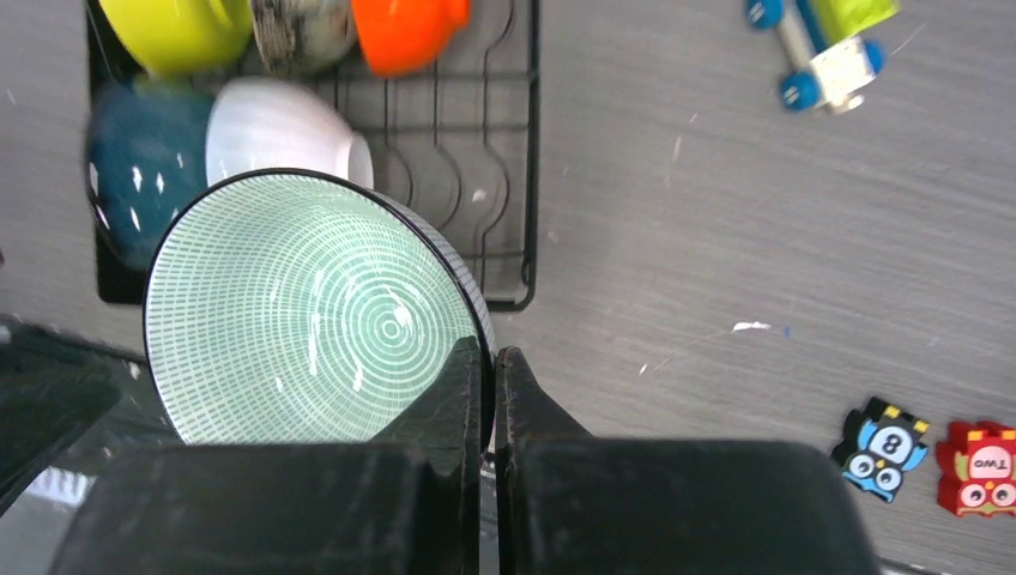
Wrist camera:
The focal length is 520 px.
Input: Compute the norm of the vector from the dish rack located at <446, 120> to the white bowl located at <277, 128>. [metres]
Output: 0.142
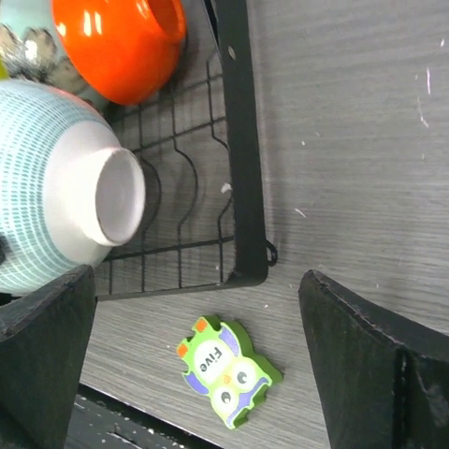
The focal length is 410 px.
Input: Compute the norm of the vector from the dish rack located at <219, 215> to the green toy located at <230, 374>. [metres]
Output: 0.111
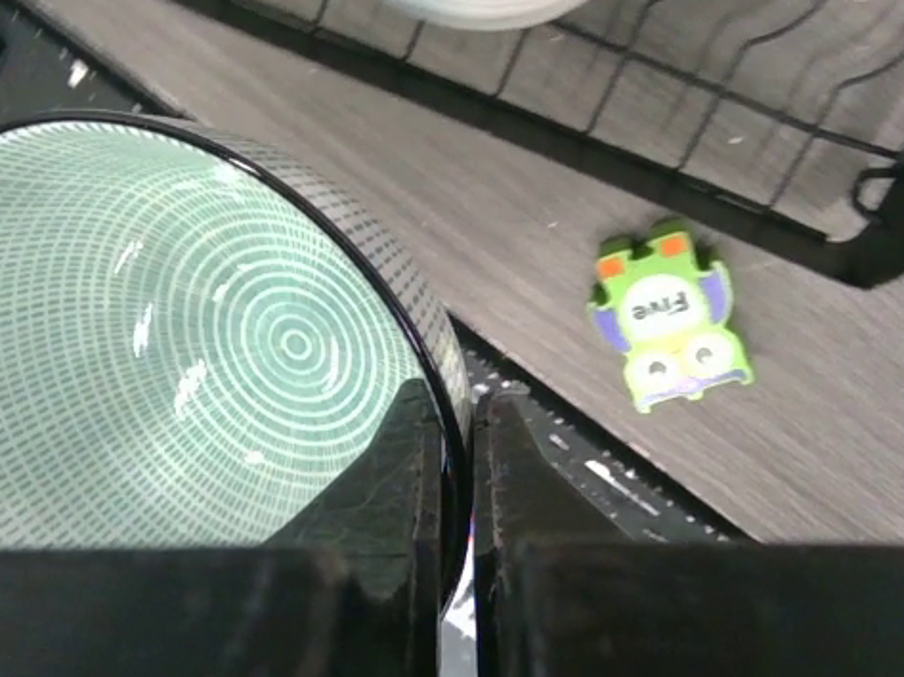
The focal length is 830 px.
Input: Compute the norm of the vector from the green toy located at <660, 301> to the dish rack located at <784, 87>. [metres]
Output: 0.091
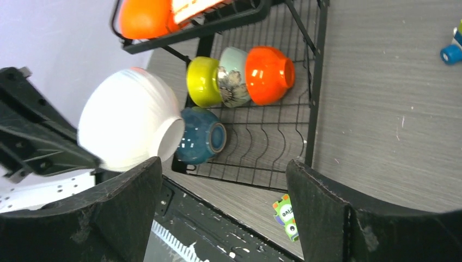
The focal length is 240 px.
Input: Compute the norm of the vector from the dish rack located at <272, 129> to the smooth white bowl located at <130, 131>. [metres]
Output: 0.316
